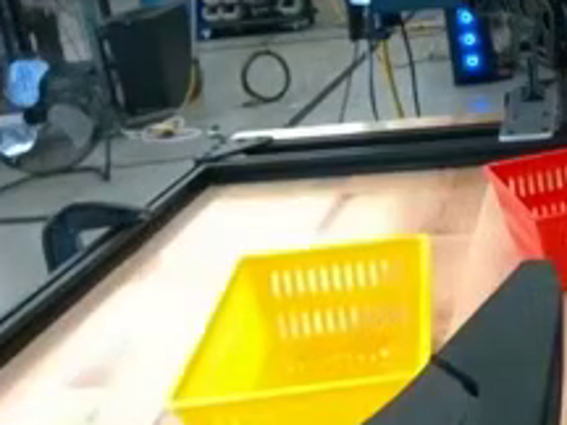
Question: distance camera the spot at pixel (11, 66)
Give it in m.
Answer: 4.159

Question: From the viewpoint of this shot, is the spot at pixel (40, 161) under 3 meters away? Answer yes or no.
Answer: No

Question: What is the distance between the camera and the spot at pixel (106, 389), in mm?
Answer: 540

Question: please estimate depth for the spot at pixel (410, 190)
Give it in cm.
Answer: 75.6

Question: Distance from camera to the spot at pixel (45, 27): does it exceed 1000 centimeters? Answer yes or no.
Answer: No

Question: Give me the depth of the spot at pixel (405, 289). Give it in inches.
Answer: 19.3

